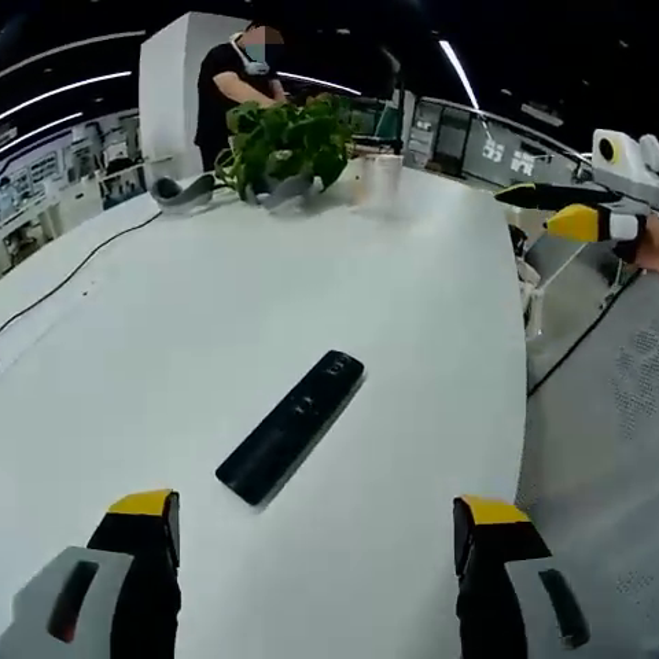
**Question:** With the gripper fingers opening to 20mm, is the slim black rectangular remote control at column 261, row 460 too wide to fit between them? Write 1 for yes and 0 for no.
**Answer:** 1

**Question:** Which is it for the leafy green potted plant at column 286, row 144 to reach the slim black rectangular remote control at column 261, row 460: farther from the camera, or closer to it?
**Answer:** Closer

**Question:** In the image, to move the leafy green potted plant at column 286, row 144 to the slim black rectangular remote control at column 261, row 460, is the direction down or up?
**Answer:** Down

